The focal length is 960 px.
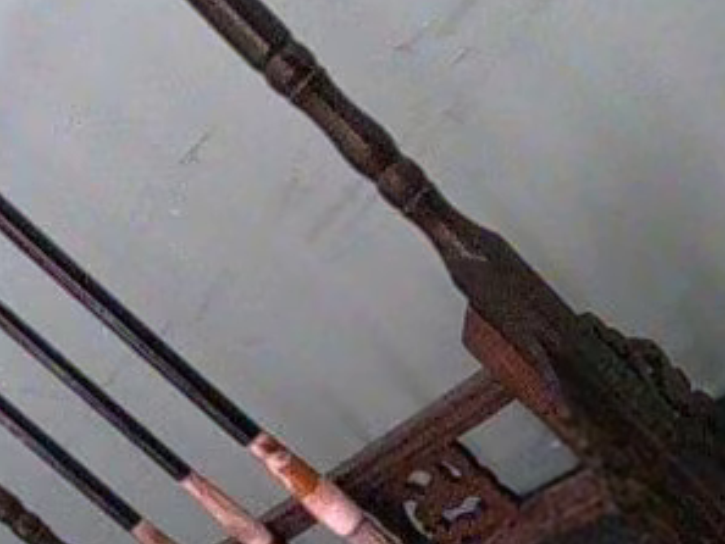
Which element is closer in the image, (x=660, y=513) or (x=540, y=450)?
(x=660, y=513)

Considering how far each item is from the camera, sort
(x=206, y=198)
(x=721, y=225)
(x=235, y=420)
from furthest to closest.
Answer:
(x=206, y=198) → (x=721, y=225) → (x=235, y=420)

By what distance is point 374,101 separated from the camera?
0.375 metres

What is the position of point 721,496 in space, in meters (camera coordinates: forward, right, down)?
(0.270, 0.103, 0.064)

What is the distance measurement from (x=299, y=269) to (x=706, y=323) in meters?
0.176

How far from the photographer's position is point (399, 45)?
0.360 meters

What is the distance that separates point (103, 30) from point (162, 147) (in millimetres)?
53

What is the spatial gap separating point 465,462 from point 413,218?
0.285ft

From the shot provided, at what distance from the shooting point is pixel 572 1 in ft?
1.079

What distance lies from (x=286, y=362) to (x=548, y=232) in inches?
6.16

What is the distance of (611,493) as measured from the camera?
0.244 metres

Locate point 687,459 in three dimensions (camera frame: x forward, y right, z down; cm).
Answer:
(26.9, 9.2, 5.3)

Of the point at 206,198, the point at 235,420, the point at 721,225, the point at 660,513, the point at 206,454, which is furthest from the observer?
the point at 206,454

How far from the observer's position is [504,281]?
256 millimetres

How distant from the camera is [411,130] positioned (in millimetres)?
378

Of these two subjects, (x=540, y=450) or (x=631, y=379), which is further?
(x=540, y=450)

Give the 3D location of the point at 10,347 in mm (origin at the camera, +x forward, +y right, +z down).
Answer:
(547, -201, 44)

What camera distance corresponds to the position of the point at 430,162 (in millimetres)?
382

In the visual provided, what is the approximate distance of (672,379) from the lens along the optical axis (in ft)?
0.971

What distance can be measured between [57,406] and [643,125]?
0.378 metres

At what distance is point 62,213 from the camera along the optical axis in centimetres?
47.2

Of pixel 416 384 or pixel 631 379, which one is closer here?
pixel 631 379

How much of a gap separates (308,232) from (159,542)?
5.82 inches
